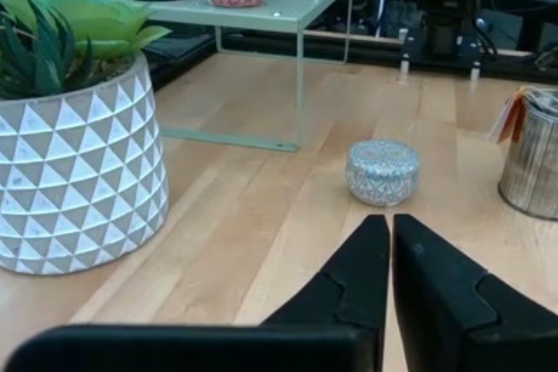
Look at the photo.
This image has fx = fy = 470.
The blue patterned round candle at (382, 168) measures 6 cm across.
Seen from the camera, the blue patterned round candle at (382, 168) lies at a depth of 37 cm.
